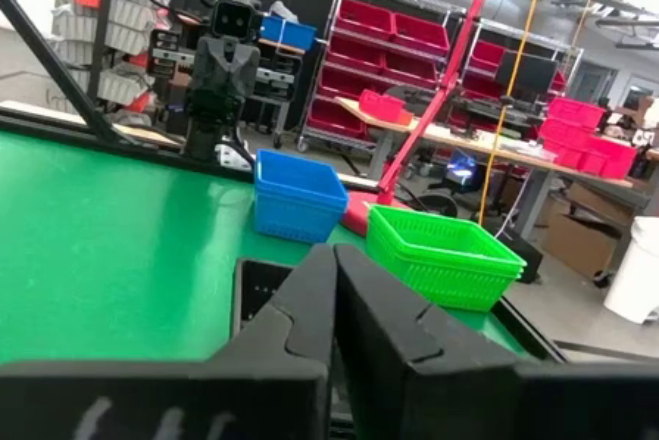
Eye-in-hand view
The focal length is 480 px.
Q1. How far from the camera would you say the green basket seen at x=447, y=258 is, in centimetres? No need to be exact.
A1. 49 cm.

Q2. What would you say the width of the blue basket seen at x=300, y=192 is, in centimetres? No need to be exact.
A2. 11 cm.

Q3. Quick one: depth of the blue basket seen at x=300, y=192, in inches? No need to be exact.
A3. 22 in.

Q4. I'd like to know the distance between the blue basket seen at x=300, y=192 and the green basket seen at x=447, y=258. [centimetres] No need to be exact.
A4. 18 cm.

